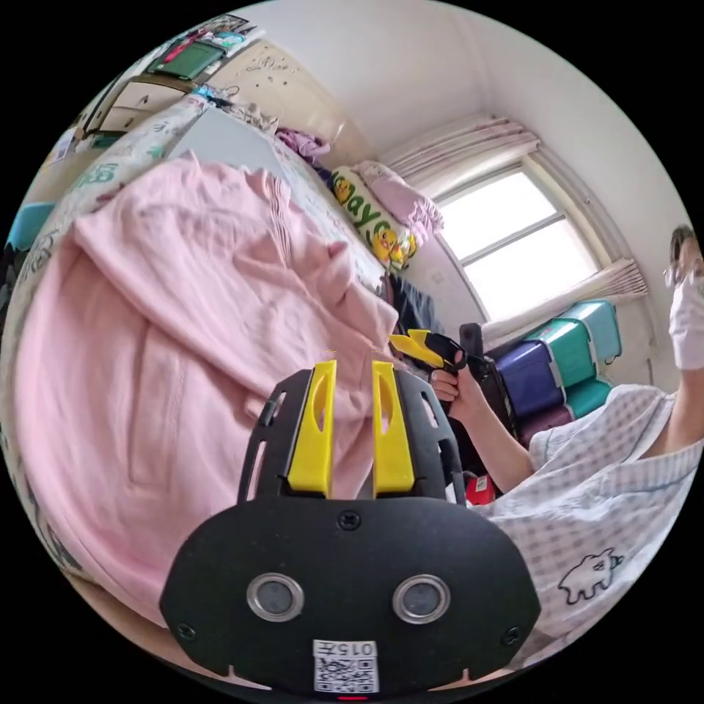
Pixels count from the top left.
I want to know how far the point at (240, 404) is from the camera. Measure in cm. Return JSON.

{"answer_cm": 16.7}

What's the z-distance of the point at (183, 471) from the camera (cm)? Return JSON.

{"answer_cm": 9.6}

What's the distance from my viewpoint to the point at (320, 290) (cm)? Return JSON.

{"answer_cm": 38.7}

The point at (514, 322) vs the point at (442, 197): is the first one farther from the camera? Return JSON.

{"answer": false}

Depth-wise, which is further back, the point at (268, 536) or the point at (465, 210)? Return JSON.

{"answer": "point at (465, 210)"}

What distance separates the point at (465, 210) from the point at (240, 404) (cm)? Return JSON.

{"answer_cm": 259.2}

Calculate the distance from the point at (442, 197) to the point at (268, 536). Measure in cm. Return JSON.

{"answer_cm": 264.5}

